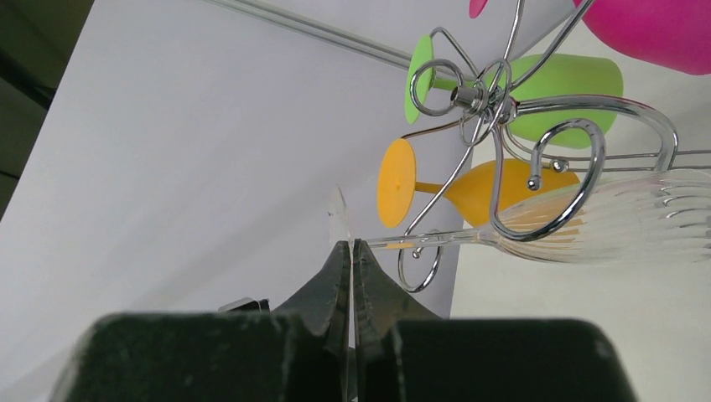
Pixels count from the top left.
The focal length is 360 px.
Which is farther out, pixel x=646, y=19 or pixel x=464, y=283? pixel x=464, y=283
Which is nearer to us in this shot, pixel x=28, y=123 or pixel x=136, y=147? pixel x=136, y=147
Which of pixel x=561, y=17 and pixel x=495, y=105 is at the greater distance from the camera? pixel x=561, y=17
